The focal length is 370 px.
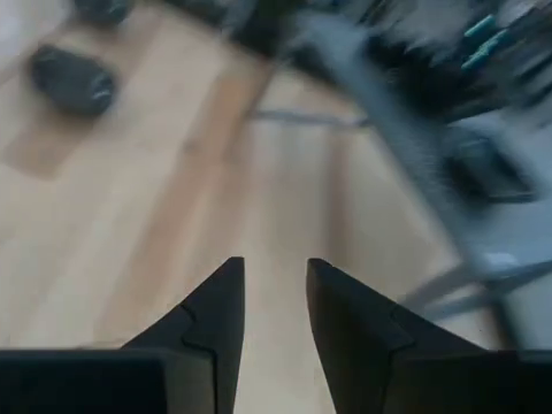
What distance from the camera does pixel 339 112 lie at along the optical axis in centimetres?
61.5

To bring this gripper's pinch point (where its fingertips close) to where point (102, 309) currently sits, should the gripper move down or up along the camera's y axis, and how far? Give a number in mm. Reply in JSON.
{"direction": "down", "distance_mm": 53}

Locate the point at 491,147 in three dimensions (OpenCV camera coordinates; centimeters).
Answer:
(20.9, -5.8, 38.4)

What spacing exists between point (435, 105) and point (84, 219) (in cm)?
33.3

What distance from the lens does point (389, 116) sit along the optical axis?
0.335 metres

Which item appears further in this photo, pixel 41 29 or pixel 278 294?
pixel 41 29

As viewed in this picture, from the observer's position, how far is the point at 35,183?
290 mm

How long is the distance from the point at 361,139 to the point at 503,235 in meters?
0.326

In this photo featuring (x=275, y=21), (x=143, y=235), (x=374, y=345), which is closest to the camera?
(x=374, y=345)

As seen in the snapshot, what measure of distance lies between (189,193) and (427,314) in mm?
276

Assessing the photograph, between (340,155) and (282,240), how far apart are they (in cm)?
20.5

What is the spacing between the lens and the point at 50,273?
0.252 meters

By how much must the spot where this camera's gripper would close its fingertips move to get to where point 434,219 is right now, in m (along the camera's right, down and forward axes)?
(0.106, -0.012, 0.154)

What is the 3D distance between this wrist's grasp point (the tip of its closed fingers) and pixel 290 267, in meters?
0.255

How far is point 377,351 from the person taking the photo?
0.064m

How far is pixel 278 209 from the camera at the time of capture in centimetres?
40.5

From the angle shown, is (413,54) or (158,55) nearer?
(413,54)

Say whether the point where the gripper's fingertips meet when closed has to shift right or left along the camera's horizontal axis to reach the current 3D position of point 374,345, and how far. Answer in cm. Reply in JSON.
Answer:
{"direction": "right", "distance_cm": 1.7}

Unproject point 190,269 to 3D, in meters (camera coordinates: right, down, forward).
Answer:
(-0.072, 0.053, 0.308)

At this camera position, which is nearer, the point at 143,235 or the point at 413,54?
the point at 143,235

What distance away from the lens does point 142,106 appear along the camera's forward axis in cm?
41.0

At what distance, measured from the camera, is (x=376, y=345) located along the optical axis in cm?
6.5

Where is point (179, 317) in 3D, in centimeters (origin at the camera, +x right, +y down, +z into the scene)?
(-1.8, 2.1, 6.8)

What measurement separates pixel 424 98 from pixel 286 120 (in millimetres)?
202

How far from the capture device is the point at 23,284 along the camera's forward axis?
0.239 metres

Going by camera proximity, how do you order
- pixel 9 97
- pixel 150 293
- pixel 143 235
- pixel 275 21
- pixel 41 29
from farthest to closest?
pixel 275 21 → pixel 41 29 → pixel 9 97 → pixel 143 235 → pixel 150 293

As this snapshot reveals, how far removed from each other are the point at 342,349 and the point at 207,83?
0.474 meters
